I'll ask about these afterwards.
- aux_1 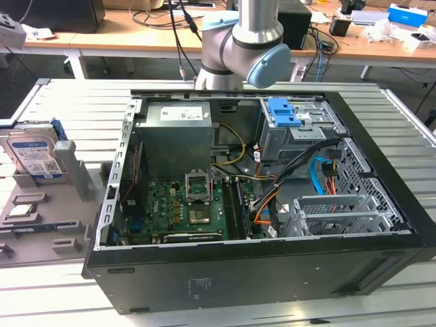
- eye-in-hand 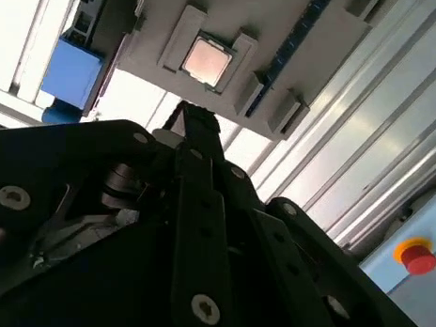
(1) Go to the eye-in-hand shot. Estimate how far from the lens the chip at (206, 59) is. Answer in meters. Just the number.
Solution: 0.304
